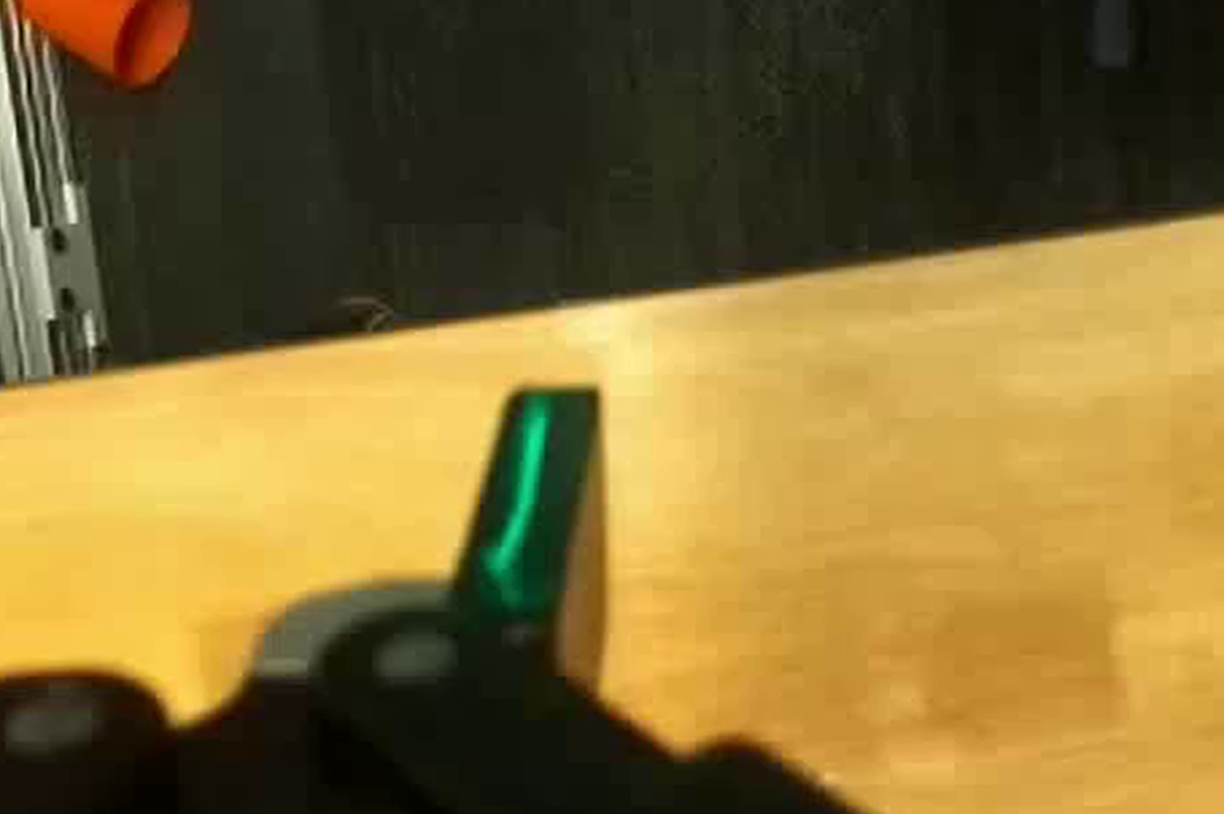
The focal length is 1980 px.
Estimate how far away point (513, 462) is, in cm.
14.0
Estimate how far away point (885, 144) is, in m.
1.342
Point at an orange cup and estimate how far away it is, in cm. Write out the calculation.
Location: (106, 14)
Edge pixels: (15, 0), (189, 36)
Span in pixels = √((189 − 15)² + (36 − 0)²) = 178 px
True span ≈ 10.9 cm
Distance from the camera = focal length × true span / span in pixels = 1980 × 10.9 / 178 = 121.2 cm
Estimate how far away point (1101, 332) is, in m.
0.557
